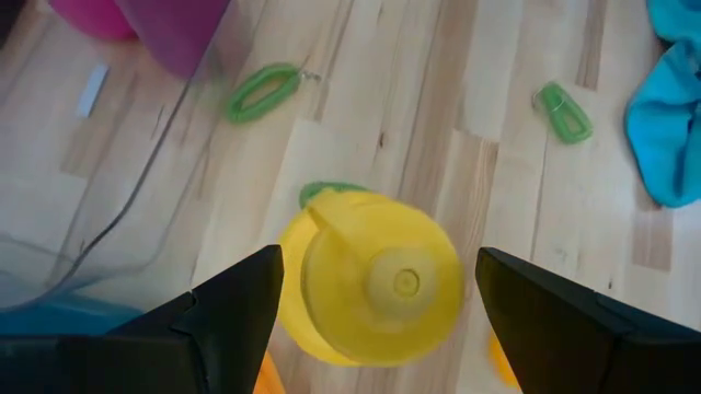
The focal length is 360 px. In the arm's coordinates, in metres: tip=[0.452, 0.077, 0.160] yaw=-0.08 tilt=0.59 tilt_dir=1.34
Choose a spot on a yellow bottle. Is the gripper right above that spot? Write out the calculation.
Yellow bottle: pixel (374, 285)
Spot straight below the gripper: (385, 261)
Error right in the image ≈ -0.006 m
Error up in the image ≈ -0.006 m
Image right, in the arm's axes = (cos(yaw), sin(yaw)) = (cos(-0.08), sin(-0.08)) = (0.997, -0.080)
Image up, in the arm's axes = (-sin(yaw), cos(yaw)) = (0.080, 0.997)
Move = error right · image right + error up · image up = -0.006 · (0.997, -0.080) + (-0.006) · (0.080, 0.997) = (-0.006, -0.006) m
New position = tip + move = (0.452, 0.077) + (-0.006, -0.006) = (0.446, 0.071) m
Distance to move = √((-0.006)² + (-0.006)²) = 0.008 m
Lined up (within 0.02 m)? 0.008 < 0.02, so yes
